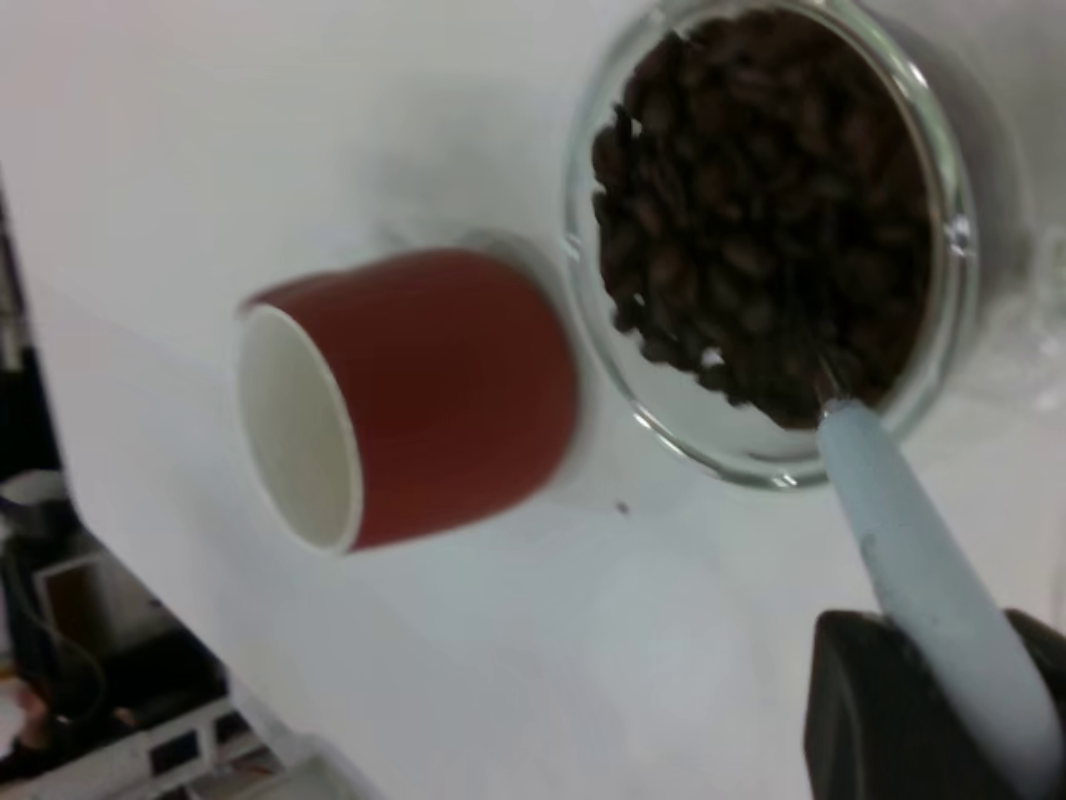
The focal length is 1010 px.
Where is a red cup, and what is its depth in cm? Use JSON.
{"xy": [408, 382], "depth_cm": 29.2}
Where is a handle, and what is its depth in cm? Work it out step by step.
Location: (930, 592)
Edge pixels: (899, 625), (976, 575)
Size in the image = √((976 - 899)² + (625 - 575)²) = 92 px
Physical size ≈ 1.0 cm
Distance = focal length · physical size / size in the image = 1010 · 1.0 / 92 = 11.0 cm
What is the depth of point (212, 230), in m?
0.53
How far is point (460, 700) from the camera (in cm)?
46.1
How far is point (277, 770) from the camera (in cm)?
156.4
